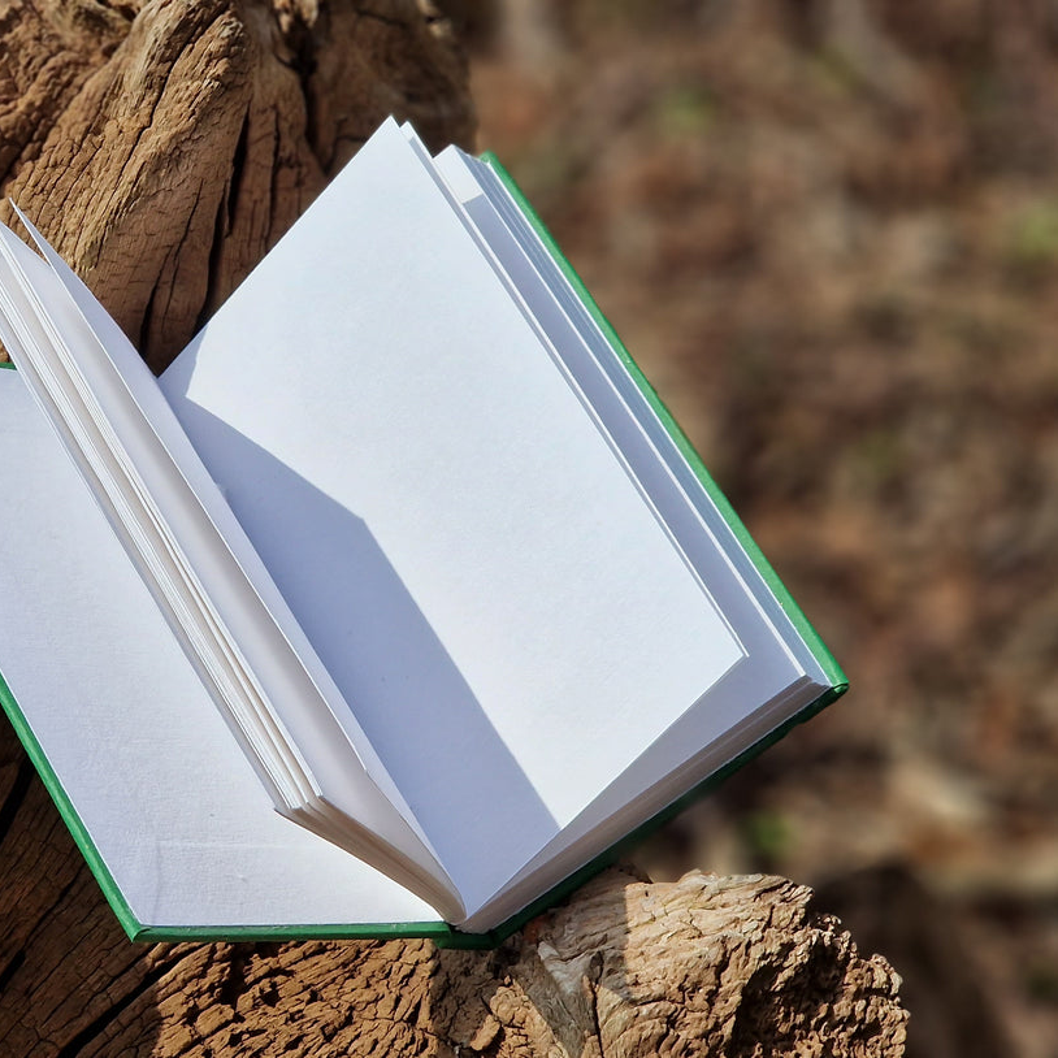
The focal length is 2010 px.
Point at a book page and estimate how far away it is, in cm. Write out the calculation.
Position in the image: (449, 515)
Opposite edges: (302, 222), (584, 809)
Size in the image = √((584 - 302)² + (809 - 222)²) = 651 px
Actual size ≈ 16.5 cm
Depth = focal length · actual size / size in the image = 2010 · 16.5 / 651 = 50.9 cm
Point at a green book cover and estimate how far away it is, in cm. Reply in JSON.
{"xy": [335, 932], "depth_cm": 47.8}
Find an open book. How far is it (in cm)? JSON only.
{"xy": [337, 566], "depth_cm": 52.0}
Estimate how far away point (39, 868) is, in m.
0.569
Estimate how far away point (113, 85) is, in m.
0.645
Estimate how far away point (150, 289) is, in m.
0.623
